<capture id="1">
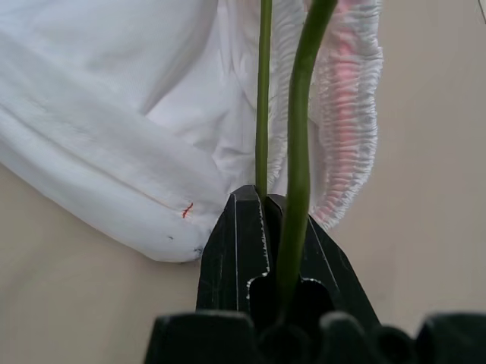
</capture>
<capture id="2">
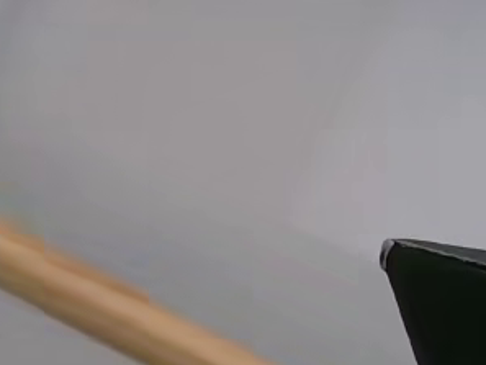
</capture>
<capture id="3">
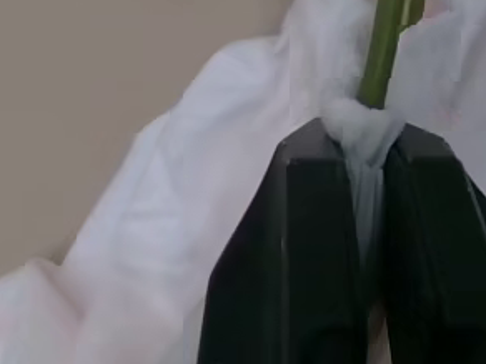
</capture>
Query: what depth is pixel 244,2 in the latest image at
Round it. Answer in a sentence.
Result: Pixel 244,2 in the latest image is at a depth of 24 cm.
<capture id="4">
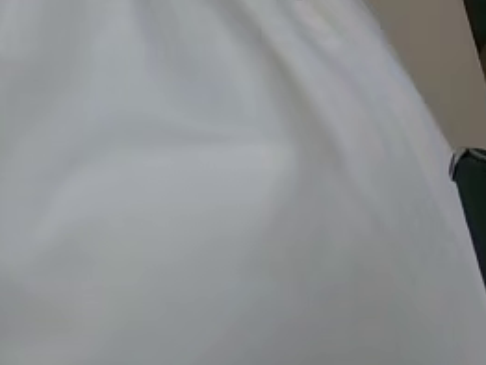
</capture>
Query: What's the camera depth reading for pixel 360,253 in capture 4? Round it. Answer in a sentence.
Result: Along the camera's viewing axis, pixel 360,253 in capture 4 is 21 cm out.
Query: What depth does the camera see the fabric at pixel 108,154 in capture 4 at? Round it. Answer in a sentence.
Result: The depth of the fabric at pixel 108,154 in capture 4 is 21 cm.
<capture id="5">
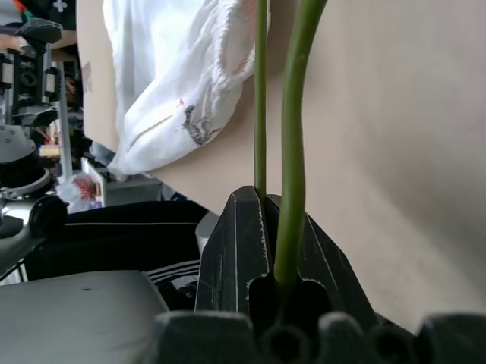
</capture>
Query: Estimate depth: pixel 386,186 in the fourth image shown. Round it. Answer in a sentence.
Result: Along the camera's viewing axis, pixel 386,186 in the fourth image shown is 22 cm out.
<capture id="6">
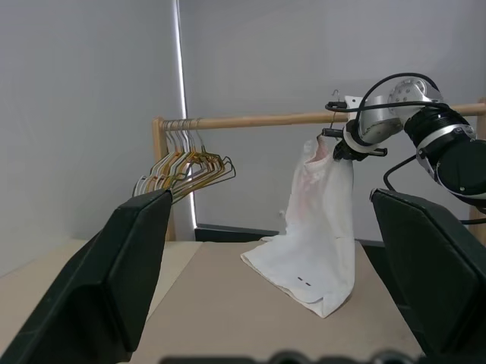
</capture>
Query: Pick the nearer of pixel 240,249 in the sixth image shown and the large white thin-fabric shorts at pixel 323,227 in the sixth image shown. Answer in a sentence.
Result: Of pixel 240,249 in the sixth image shown and the large white thin-fabric shorts at pixel 323,227 in the sixth image shown, the one in front from the camera's view is the large white thin-fabric shorts at pixel 323,227 in the sixth image shown.
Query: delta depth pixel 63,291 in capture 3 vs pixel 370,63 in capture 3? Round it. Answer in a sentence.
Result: Relative to the camera, pixel 63,291 in capture 3 is deeper than pixel 370,63 in capture 3 by 12 cm.
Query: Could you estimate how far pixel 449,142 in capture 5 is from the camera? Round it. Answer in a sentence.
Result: The camera is separated from pixel 449,142 in capture 5 by 10 cm.
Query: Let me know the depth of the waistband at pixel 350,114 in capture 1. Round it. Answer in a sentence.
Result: The distance from the camera to the waistband at pixel 350,114 in capture 1 is 11 cm.
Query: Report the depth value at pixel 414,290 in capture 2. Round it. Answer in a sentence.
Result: The picture puts pixel 414,290 in capture 2 at a depth of 10 cm.
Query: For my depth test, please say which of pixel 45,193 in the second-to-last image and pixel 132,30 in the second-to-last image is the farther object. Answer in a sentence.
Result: As for pixel 45,193 in the second-to-last image and pixel 132,30 in the second-to-last image, the farther away is pixel 45,193 in the second-to-last image.
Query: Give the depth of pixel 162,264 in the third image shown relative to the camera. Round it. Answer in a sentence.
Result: Measured from the camera, pixel 162,264 in the third image shown is 20 cm away.
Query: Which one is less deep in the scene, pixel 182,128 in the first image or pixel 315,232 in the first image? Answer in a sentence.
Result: Comparing how far pixel 182,128 in the first image and pixel 315,232 in the first image are from the camera, the nearer is pixel 315,232 in the first image.
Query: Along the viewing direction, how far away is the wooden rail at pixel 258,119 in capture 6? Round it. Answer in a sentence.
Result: The distance between the lens and the wooden rail at pixel 258,119 in capture 6 is 76 cm.
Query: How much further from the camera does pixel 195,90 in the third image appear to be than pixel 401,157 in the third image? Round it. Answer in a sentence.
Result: Seen from the camera, pixel 195,90 in the third image lies further off than pixel 401,157 in the third image by about 13 cm.
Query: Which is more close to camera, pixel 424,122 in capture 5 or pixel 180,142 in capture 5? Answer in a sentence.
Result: Comparing pixel 424,122 in capture 5 with pixel 180,142 in capture 5, the nearer to the camera is pixel 424,122 in capture 5.
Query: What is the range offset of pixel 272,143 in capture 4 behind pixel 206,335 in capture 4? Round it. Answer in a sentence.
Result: The depth of pixel 272,143 in capture 4 exceeds that of pixel 206,335 in capture 4 by 5 cm.
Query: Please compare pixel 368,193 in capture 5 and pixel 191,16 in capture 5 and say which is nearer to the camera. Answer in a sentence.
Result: Between pixel 191,16 in capture 5 and pixel 368,193 in capture 5, the nearer to the camera turns out to be pixel 368,193 in capture 5.
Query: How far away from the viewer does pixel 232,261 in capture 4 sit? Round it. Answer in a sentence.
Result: The distance between the lens and pixel 232,261 in capture 4 is 20 cm.
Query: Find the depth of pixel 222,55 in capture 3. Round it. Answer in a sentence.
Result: The picture puts pixel 222,55 in capture 3 at a depth of 21 cm.
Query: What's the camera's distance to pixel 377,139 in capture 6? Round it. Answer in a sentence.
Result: The distance from the camera to pixel 377,139 in capture 6 comes out to 45 cm.
